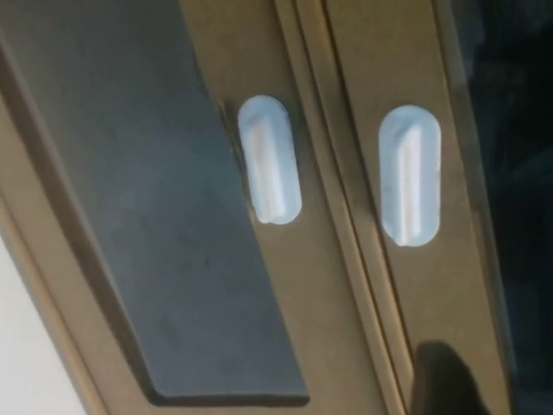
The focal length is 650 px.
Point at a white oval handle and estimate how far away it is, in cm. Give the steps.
Location: (409, 131)
Opposite edges: (409, 105), (409, 246)
Span in pixels = 246 - 105 = 141 px
True span: about 3.7 cm
Distance from the camera = focal length * true span / span in pixels = 650 * 3.7 / 141 = 17.1 cm
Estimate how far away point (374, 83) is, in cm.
16.1
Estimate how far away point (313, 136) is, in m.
0.175
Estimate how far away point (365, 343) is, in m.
0.205
